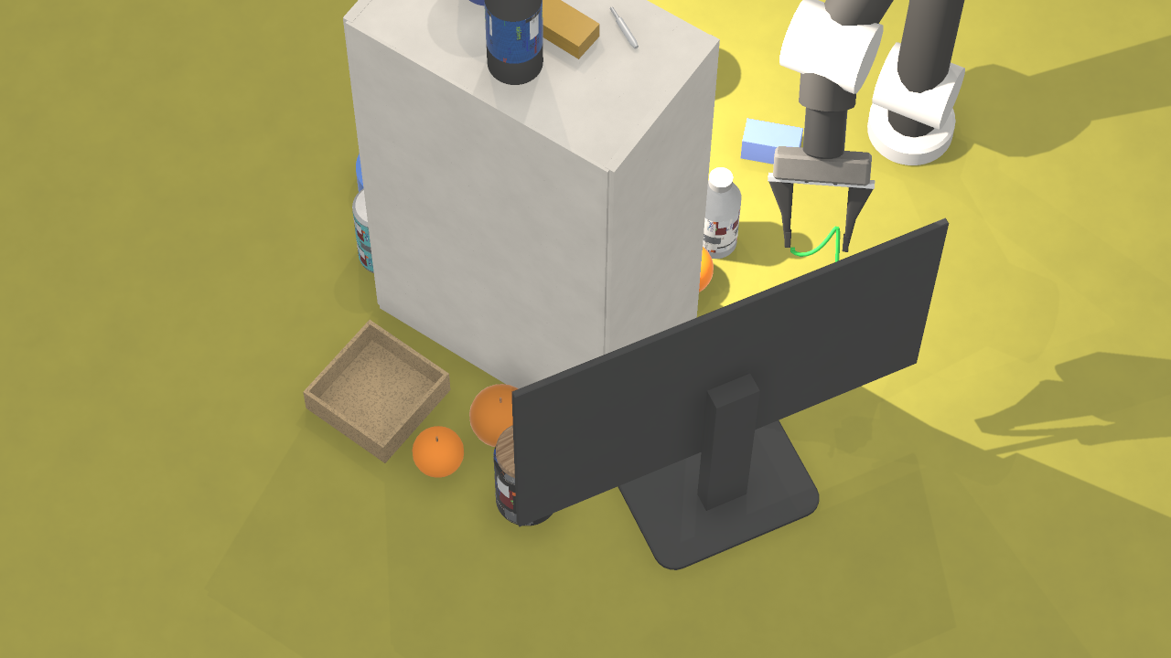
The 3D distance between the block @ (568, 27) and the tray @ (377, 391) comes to 2.3 ft.
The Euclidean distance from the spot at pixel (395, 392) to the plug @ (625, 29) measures 2.3 ft.
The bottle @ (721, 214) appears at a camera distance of 11.3 ft.
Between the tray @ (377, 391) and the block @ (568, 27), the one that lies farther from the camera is the tray.
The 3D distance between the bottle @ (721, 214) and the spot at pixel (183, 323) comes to 2.3 ft.
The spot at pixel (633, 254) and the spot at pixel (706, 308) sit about 1.4 ft from each other.
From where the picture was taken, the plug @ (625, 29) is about 9.7 ft away.
